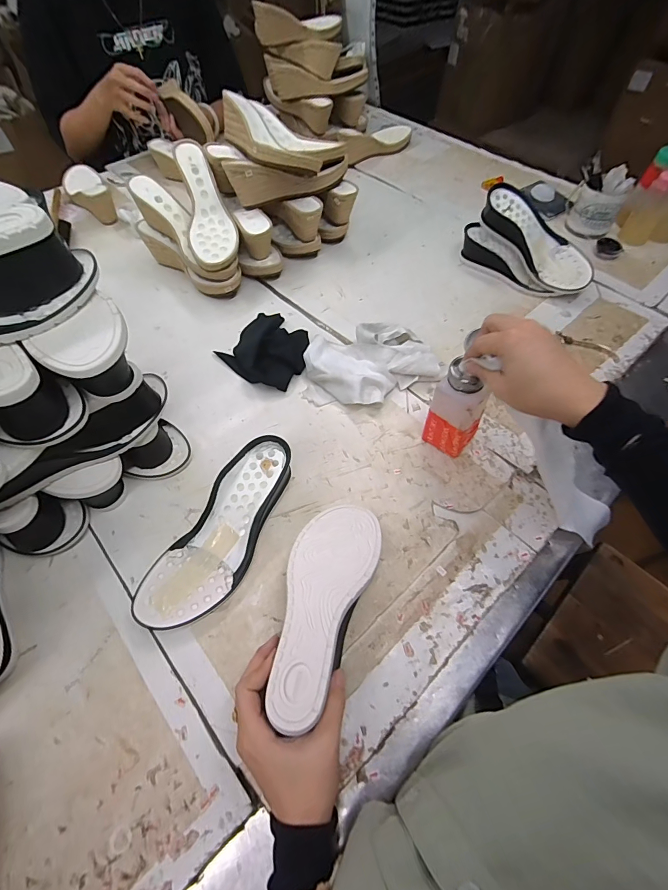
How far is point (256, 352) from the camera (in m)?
0.58
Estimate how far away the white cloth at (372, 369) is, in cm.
56.2
